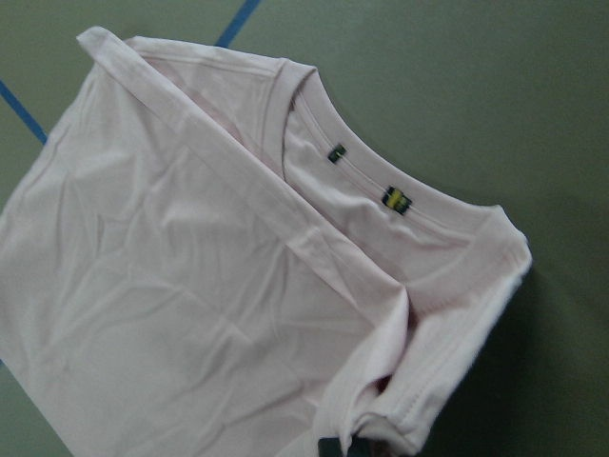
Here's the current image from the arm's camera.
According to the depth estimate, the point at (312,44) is 11.8in from the camera.
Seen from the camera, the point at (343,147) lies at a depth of 11.6in.
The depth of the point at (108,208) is 14.3in.
